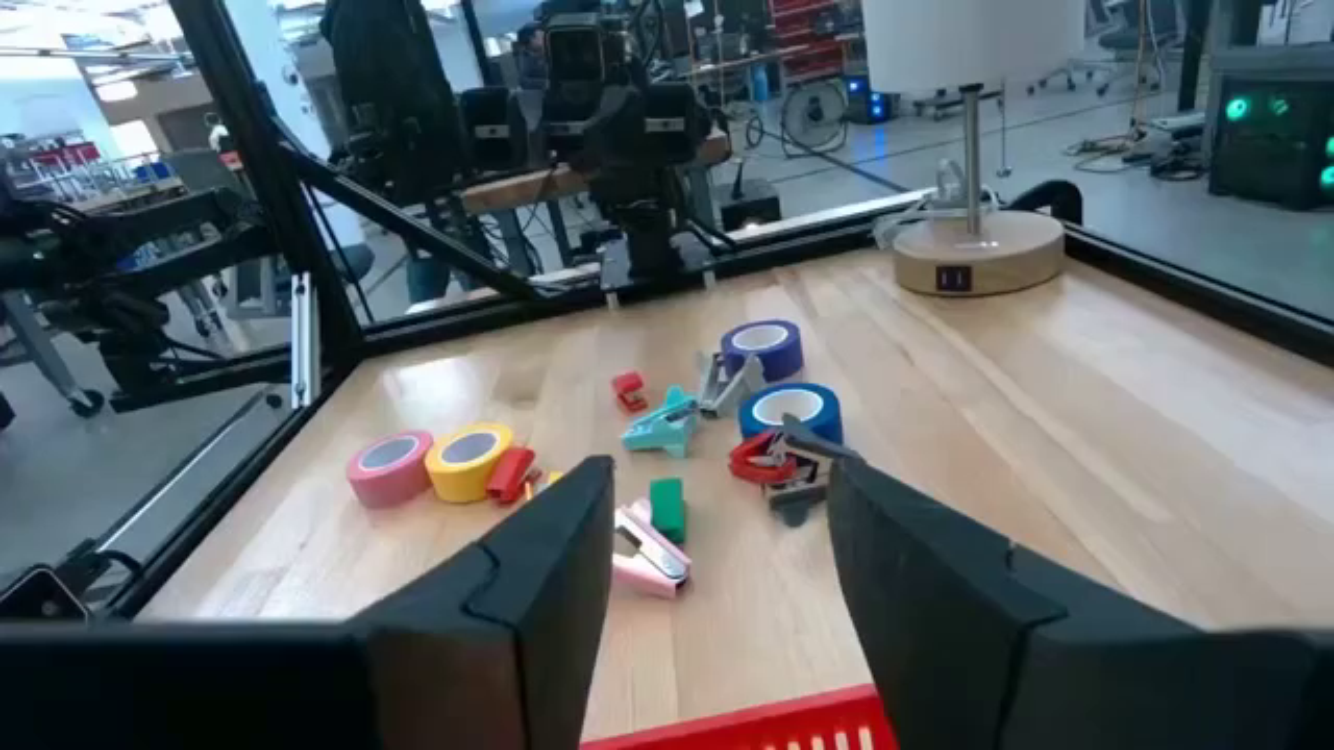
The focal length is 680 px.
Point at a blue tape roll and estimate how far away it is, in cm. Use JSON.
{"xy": [803, 398], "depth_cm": 40.2}
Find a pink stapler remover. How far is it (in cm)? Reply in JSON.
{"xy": [655, 569], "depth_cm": 32.8}
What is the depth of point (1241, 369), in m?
0.387
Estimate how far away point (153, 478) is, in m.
2.634
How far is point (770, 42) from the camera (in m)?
4.391
